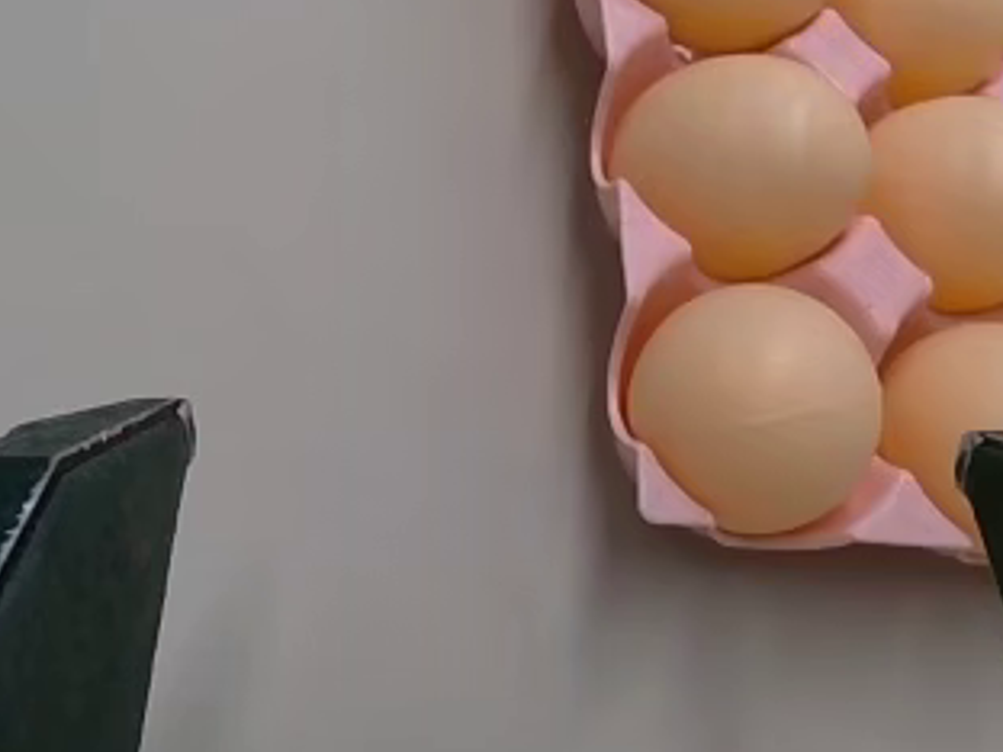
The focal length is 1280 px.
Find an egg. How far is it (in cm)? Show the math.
Pixel: (750, 393)
Edges: (677, 313), (847, 494)
Size in the image = sqrt((847 - 677)**2 + (494 - 313)**2) = 248 px
Physical size ~ 3.7 cm
Depth = focal length * physical size / size in the image = 1280 * 3.7 / 248 = 19.1 cm
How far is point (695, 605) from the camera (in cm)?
20.6
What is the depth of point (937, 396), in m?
0.204
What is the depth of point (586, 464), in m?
0.214
